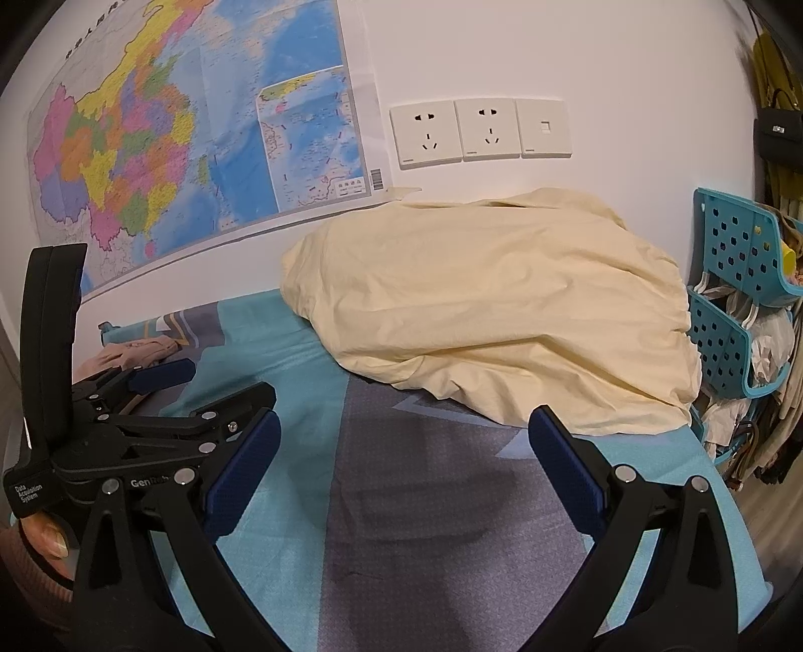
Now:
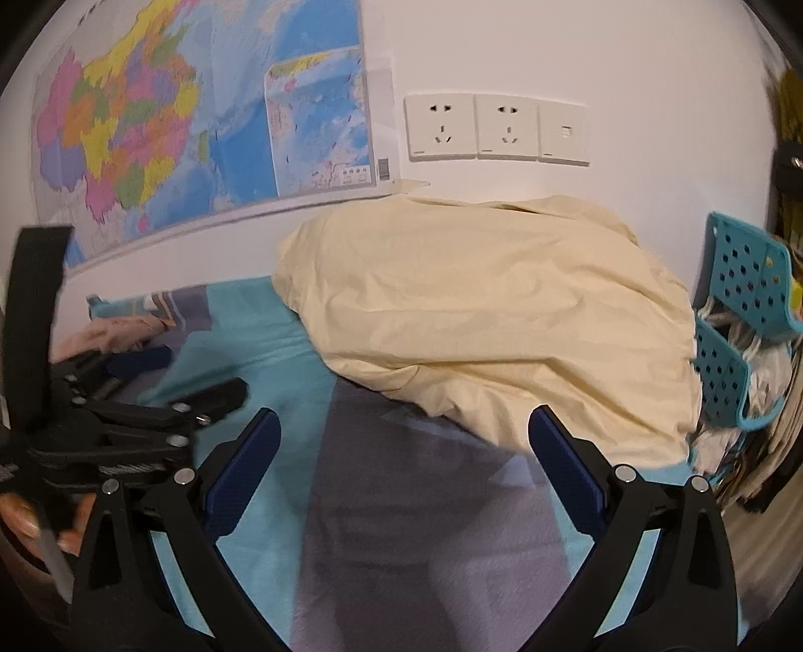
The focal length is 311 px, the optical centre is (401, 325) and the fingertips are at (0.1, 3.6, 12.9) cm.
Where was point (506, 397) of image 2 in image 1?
[505, 376]
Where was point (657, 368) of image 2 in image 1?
[648, 338]
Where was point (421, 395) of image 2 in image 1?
[427, 382]
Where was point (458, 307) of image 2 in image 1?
[455, 299]
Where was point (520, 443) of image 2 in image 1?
[523, 418]
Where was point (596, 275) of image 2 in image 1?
[585, 258]
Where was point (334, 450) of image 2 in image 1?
[351, 439]
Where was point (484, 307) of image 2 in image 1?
[479, 297]
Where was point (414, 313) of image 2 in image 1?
[415, 308]
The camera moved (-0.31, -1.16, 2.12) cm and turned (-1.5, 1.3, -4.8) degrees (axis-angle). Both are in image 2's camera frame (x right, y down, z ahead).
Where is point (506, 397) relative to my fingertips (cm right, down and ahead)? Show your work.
Same point in image 1: (505, 376)
Lens distortion: too large to triangulate
Estimated depth: about 20.6 cm
Right of the camera: about 7.4 cm
Down from the camera: about 5.1 cm
Offset = (right, down, depth) - fingertips = (7.4, 5.1, 20.6) - (0.1, 3.6, 12.9) = (7.3, 1.5, 7.7) cm
Between the fingers? no
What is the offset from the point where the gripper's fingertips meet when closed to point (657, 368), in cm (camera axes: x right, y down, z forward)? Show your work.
Same point in image 1: (648, 338)
Lens distortion: too large to triangulate
Estimated depth: about 19.0 cm
Right of the camera: about 21.1 cm
Down from the camera: about 3.6 cm
Offset = (right, down, depth) - fingertips = (21.1, 3.6, 19.0) - (0.1, 3.6, 12.9) = (21.0, 0.0, 6.1) cm
Between the fingers? no
